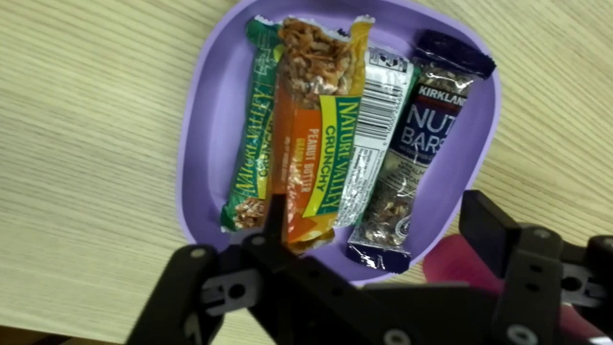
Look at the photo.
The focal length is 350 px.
viewer distance to the magenta cup located at [455, 263] ... 10.6 in
far object the green nature valley bar located at [254, 143] vs pixel [513, 210] ... Pixel [513, 210]
the purple tray located at [210, 124] → the magenta cup located at [455, 263] length ... 8.1 in
the purple tray located at [210, 124] depth from viewpoint ... 8.3 in
the green nature valley bar located at [254, 143] ↔ the kirkland nut bar located at [407, 158] distance ... 3.8 in
